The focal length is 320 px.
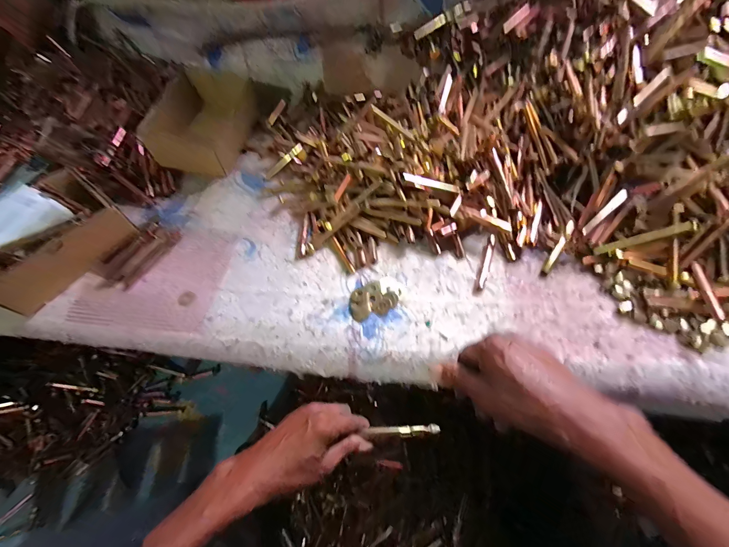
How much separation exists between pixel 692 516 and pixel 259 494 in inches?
12.15

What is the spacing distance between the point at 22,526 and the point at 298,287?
91.1cm

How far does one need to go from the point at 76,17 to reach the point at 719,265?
113.4cm

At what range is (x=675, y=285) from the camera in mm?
365

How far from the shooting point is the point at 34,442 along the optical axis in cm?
76.9

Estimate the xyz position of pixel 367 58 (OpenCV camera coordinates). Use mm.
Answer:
(5, -396, 588)

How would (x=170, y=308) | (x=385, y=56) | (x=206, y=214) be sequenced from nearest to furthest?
(x=170, y=308) → (x=206, y=214) → (x=385, y=56)

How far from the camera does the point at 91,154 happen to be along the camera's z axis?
0.532 metres

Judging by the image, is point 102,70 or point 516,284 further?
point 102,70

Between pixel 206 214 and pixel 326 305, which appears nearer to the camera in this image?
pixel 326 305

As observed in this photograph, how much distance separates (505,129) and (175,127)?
1.904ft

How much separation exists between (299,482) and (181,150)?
0.588m

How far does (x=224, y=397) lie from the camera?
0.848 m

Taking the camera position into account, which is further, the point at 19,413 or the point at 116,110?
the point at 19,413

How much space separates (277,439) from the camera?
1.057 feet

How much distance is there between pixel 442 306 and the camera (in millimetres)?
413

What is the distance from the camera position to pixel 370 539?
553 mm

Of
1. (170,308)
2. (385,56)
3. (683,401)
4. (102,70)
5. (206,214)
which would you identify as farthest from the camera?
(102,70)

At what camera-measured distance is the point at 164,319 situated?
1.401 ft

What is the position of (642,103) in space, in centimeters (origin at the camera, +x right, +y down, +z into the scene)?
(35.0, -21.4, 40.3)

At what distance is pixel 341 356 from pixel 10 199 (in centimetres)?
47.9

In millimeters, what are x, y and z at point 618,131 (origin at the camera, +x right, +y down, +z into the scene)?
(332, -185, 418)

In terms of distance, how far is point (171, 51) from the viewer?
0.760 m
